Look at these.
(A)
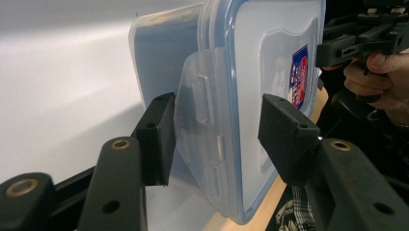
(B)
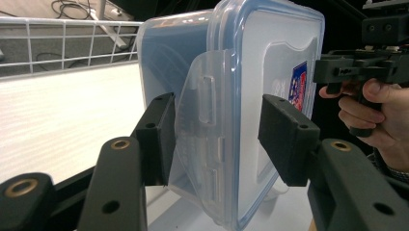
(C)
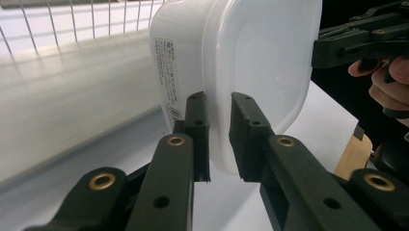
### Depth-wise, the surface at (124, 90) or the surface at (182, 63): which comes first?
The surface at (182, 63)

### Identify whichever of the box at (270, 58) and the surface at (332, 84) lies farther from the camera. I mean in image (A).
The surface at (332, 84)

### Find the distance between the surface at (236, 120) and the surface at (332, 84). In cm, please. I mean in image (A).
About 51.9 centimetres

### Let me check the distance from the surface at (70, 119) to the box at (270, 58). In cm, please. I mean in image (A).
About 15.1 centimetres

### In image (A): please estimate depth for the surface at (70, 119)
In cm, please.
About 14.3 centimetres

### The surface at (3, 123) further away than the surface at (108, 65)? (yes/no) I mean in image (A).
No

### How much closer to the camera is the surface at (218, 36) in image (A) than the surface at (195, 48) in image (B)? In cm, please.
2.8 centimetres

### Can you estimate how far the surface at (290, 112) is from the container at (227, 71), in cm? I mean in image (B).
About 3.5 centimetres

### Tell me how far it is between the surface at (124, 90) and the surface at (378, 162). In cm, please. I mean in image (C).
About 46.0 centimetres

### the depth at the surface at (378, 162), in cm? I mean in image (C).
About 38.6 centimetres

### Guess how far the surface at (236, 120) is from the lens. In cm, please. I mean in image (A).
About 10.1 centimetres

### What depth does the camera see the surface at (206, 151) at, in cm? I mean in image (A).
About 11.6 centimetres

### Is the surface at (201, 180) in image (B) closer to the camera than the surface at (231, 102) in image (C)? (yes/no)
No

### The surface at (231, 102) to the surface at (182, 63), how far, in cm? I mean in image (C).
About 4.3 centimetres

